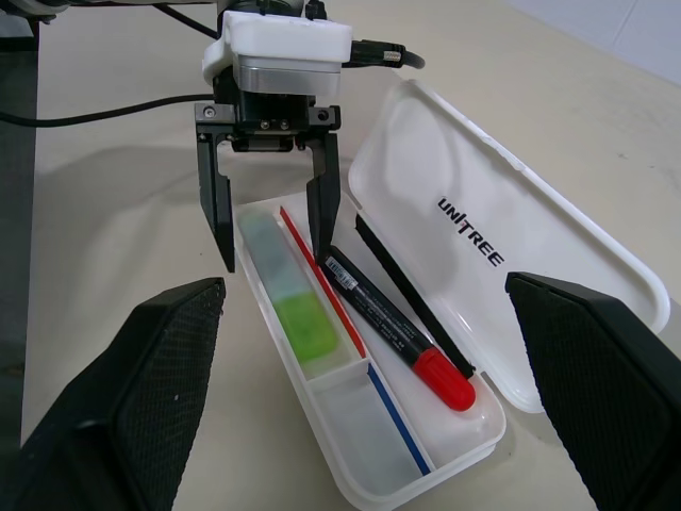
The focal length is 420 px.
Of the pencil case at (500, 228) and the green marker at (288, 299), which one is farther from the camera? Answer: the green marker
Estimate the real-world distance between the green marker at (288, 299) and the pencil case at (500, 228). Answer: 11.9 centimetres
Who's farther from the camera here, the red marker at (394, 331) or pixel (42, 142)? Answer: pixel (42, 142)
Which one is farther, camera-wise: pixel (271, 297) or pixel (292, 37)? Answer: pixel (271, 297)
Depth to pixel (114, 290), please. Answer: 23.7 centimetres
